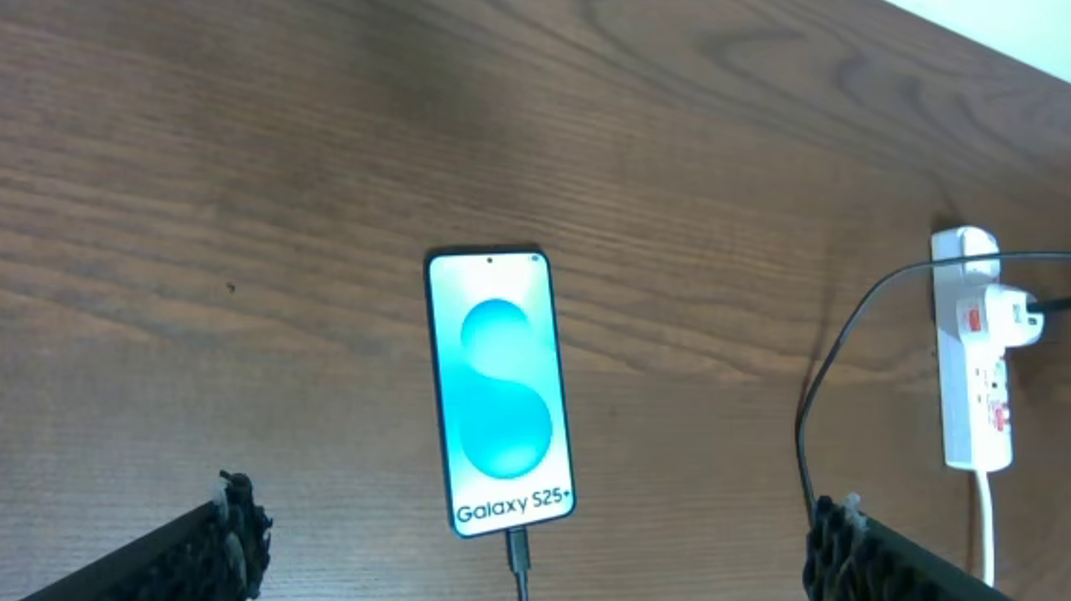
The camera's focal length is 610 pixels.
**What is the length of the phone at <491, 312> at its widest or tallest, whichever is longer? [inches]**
~6.2 inches

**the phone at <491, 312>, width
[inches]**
~2.9 inches

